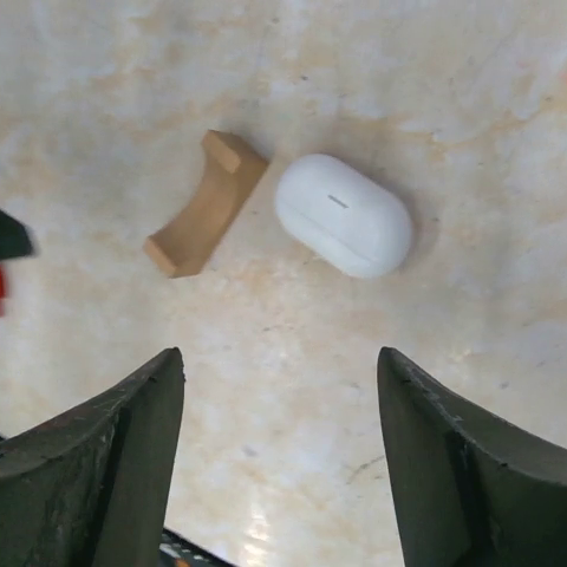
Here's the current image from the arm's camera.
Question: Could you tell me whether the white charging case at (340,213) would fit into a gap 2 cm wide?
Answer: no

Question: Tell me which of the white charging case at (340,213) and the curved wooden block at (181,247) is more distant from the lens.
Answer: The curved wooden block lies farther out.

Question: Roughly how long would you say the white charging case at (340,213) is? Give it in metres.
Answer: It comes to about 0.065 m.

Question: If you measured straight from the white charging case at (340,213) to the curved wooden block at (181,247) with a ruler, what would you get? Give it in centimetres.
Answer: Approximately 9.5 cm.

